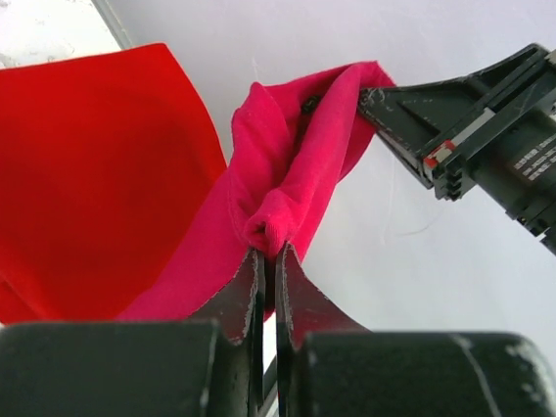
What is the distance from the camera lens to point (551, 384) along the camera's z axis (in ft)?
0.10

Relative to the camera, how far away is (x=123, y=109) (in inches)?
14.53

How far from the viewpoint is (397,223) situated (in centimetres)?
55.6

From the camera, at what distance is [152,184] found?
378 millimetres

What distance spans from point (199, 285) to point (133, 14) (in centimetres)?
58.6

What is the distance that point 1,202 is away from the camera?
29.4cm

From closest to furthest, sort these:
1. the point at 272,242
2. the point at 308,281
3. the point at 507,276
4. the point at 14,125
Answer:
the point at 308,281 → the point at 272,242 → the point at 14,125 → the point at 507,276

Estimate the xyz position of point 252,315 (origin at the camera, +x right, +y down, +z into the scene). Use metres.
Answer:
(-0.006, 0.023, 0.083)

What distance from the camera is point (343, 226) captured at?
598 mm

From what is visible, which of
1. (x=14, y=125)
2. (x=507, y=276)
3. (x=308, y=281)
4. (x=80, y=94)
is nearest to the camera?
(x=308, y=281)

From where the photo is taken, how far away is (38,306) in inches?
11.39

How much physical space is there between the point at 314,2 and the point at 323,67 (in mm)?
79

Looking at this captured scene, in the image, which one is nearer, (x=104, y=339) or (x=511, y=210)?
(x=104, y=339)

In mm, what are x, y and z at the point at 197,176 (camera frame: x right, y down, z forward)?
(-86, -34, 409)

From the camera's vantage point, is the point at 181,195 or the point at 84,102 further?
the point at 181,195

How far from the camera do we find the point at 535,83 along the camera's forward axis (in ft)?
0.72

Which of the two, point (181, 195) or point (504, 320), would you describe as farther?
point (504, 320)

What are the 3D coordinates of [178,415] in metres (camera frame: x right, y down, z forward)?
(-0.008, 0.016, 0.029)

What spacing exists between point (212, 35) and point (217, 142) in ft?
0.73

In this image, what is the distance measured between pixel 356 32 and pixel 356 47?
1.7cm

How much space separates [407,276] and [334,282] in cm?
12.4

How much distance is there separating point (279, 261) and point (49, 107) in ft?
0.99

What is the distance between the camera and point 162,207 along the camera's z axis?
38.0cm
